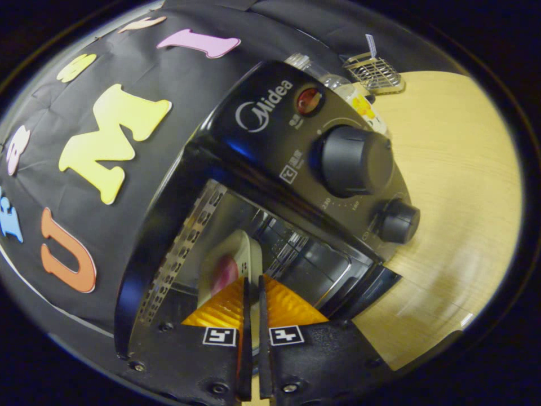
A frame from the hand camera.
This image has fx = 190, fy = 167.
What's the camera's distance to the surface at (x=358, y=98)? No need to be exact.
Roughly 18 centimeters.
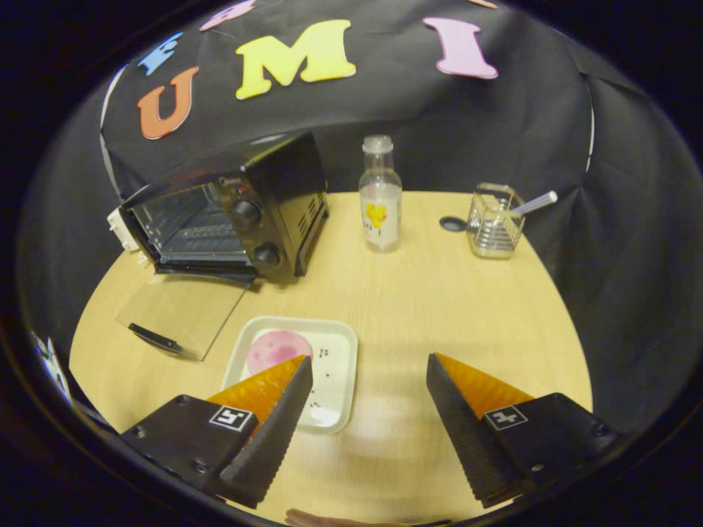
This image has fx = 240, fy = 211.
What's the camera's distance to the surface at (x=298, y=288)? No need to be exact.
Roughly 35 centimeters.
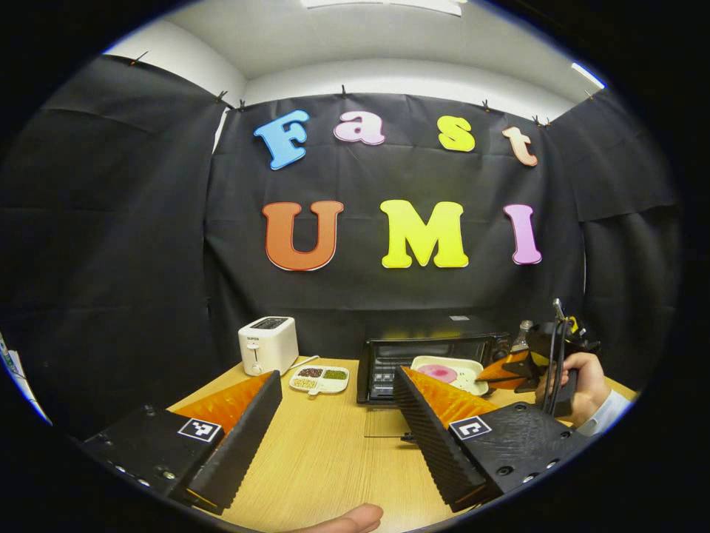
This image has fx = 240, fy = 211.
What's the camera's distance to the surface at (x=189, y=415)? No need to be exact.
Roughly 6 centimeters.
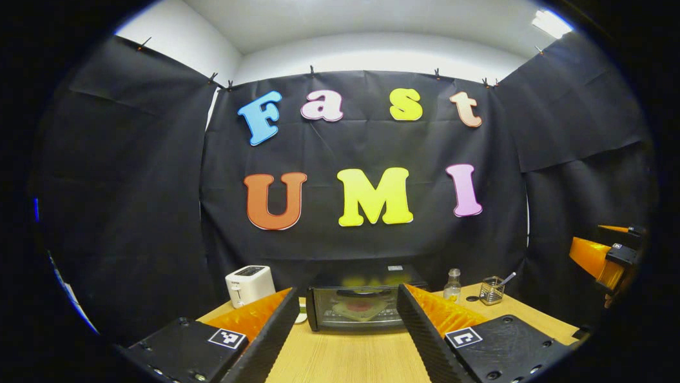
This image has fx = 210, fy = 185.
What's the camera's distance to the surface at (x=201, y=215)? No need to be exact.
Roughly 88 centimeters.
